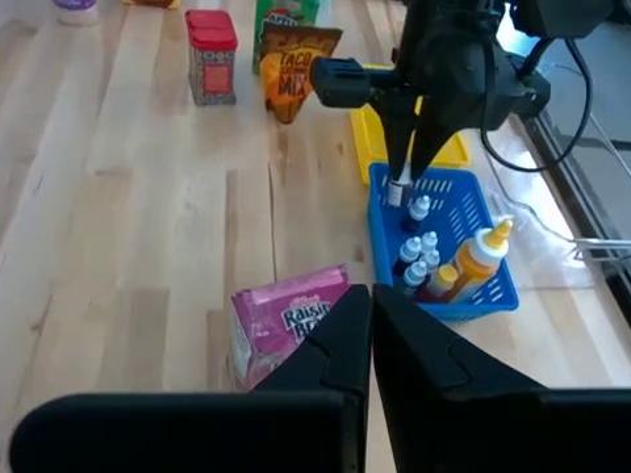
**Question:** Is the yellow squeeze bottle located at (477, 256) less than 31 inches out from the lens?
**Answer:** Yes

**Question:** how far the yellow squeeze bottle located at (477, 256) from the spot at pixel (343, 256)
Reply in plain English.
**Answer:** ~5 inches

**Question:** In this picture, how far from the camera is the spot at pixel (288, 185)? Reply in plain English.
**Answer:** Estimated at 18 inches.

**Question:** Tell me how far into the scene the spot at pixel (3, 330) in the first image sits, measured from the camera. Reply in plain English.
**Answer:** Roughly 13 inches from the viewpoint.

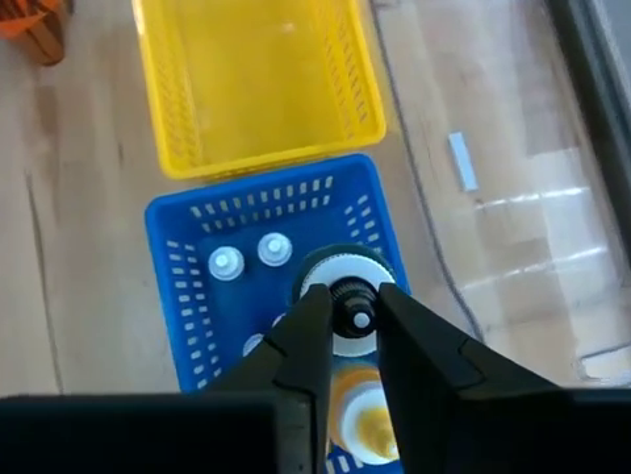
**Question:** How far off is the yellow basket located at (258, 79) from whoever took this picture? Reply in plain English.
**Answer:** Maybe 11 inches.

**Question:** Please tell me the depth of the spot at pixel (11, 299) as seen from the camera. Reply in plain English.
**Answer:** I'd say 10 inches.

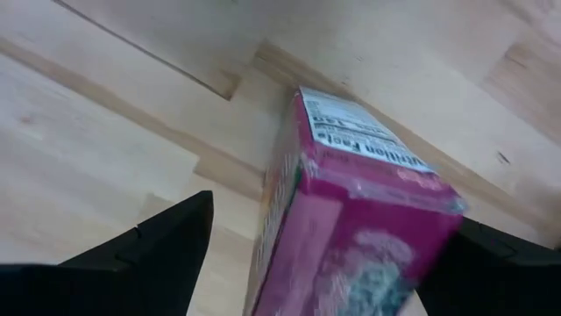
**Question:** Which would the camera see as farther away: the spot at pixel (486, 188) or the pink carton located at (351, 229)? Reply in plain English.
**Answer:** The spot at pixel (486, 188) is deeper.

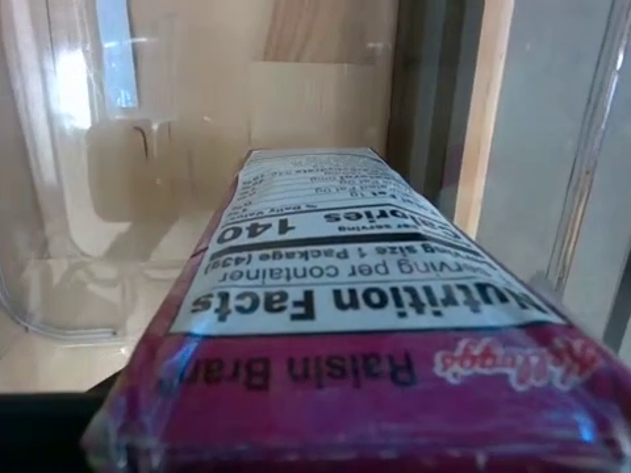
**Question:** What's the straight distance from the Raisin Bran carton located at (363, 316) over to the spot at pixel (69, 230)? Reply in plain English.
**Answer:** Best guess: 5 inches.

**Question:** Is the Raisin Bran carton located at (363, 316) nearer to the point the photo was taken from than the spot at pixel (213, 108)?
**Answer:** Yes

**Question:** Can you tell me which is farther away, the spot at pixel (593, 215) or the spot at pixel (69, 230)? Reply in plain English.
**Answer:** The spot at pixel (593, 215), it's more distant.

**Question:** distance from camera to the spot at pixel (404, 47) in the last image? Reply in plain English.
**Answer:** Roughly 6 inches from the viewpoint.

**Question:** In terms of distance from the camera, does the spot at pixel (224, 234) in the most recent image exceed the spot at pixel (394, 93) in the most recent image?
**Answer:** No

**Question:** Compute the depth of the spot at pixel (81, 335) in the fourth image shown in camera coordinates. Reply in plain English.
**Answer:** Roughly 7 inches from the viewpoint.

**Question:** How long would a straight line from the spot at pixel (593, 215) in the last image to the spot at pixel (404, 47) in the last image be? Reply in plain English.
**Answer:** It comes to 5 inches.

